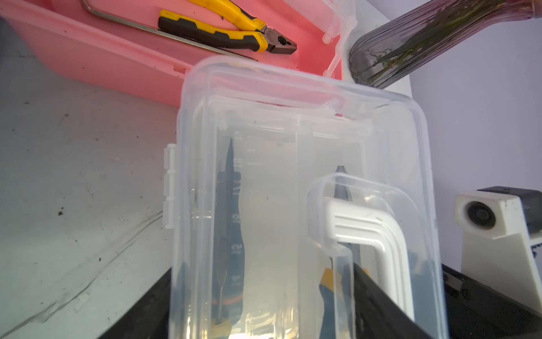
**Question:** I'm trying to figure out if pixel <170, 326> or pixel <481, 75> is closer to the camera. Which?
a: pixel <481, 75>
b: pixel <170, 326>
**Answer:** b

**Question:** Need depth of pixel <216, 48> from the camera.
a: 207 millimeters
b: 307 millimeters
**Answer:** a

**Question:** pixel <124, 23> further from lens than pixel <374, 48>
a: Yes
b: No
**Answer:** b

